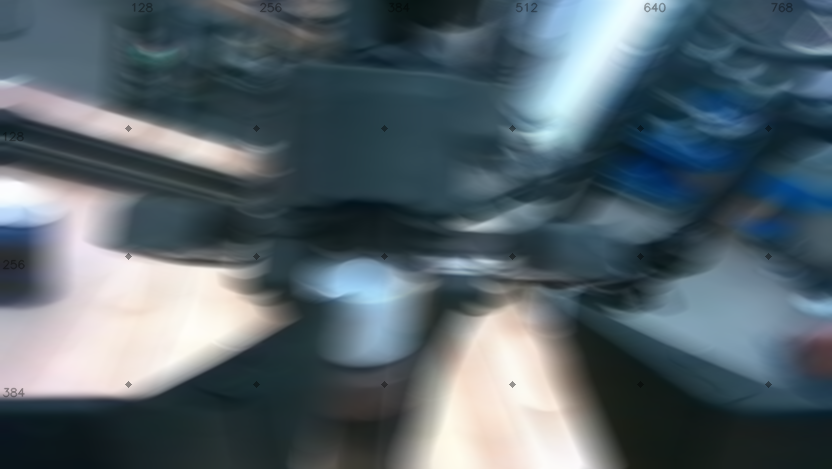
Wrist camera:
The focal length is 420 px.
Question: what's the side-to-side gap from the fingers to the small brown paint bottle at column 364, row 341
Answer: left 2.5 cm

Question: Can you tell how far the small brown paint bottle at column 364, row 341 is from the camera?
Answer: around 11.2 cm

